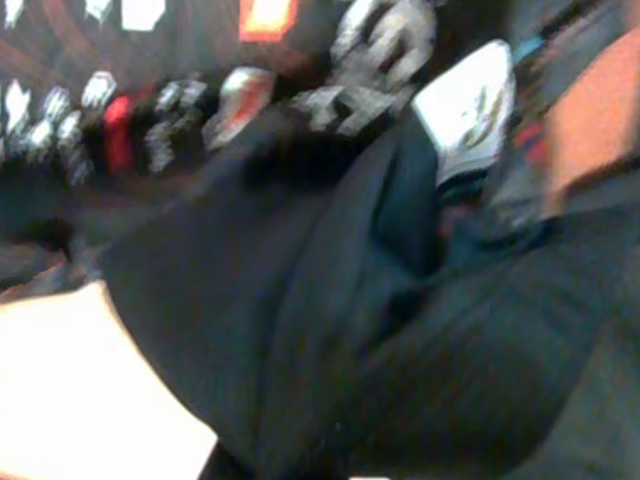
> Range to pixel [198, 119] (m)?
It's about 0.325 meters away.
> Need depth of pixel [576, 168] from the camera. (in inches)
It's about 11.9 inches away.
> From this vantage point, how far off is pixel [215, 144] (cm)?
I'd say 32.8 centimeters.
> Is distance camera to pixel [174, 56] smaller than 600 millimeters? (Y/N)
Y
